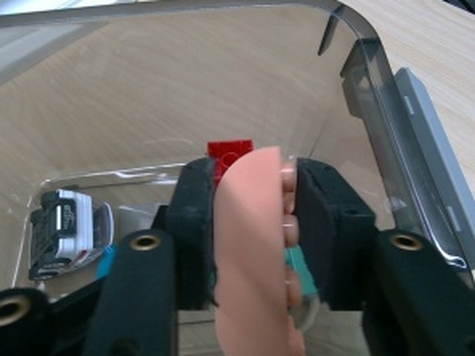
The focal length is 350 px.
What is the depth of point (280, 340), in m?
0.088
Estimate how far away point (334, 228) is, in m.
0.073
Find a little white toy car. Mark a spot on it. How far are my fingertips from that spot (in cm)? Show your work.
Where the fingertips would meet: at (253, 183), depth ≈ 11.2 cm
Little white toy car: at (71, 238), depth ≈ 19.1 cm
Forward = object depth - fingertip depth = 19.1 - 11.2 = 7.9 cm
Right of the fingertips ≈ -9.4 cm
Down from the fingertips ≈ 3.5 cm
Straight-line distance = √(forward² + right² + down²) = √(7.9² + (-9.4)² + 3.5²) = 12.8 cm
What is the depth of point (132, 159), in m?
0.271
